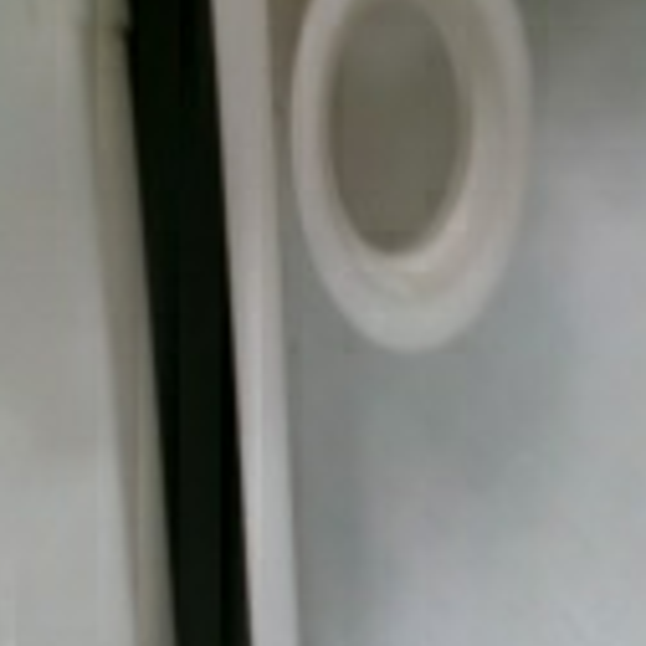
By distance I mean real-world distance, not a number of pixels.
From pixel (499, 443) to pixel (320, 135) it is 5.2 cm.
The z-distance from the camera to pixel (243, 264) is 10.8 cm.
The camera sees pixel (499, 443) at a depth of 14.1 cm.
